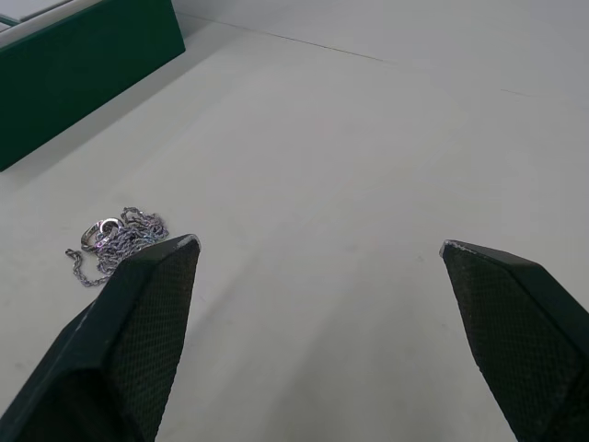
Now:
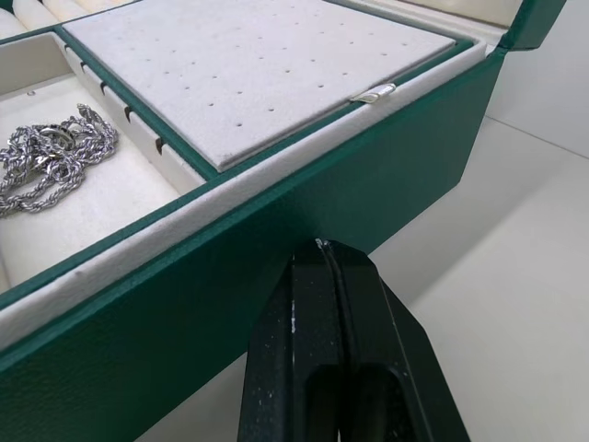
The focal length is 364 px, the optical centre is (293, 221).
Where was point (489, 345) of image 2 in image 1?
[177, 91]
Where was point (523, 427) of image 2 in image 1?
[182, 107]
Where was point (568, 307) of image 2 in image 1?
[214, 74]
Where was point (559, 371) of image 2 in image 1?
[203, 92]
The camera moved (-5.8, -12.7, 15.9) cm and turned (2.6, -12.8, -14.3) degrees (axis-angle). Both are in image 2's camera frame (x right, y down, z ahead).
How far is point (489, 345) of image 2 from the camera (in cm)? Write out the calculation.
In image 1: (177, 91)
Lens distortion: small
Corrected for the turn = (177, 91) rotated by (-2.6, 12.8, 14.3) degrees = (294, 100)
Disparity in y = 100 - 345 = -245 px
Pixels from centre = 100 - 221 = -121 px
Depth = (focal length * move down - pixels from centre * move ahead) / disparity = (364 * (-12.7) - (-121) * 15.9) / (-245) = (-4622.8 - (-1923.9)) / (-245) = -2698.9 / (-245) = 11.0 cm
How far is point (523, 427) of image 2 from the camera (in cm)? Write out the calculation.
In image 1: (182, 107)
Lens distortion: small
Corrected for the turn = (182, 107) rotated by (-2.6, 12.8, 14.3) degrees = (294, 115)
Disparity in y = 115 - 427 = -312 px
Pixels from centre = 115 - 221 = -106 px
Depth = (focal length * move down - pixels from centre * move ahead) / disparity = (364 * (-12.7) - (-106) * 15.9) / (-312) = (-4622.8 - (-1685.4)) / (-312) = -2937.4 / (-312) = 9.4 cm
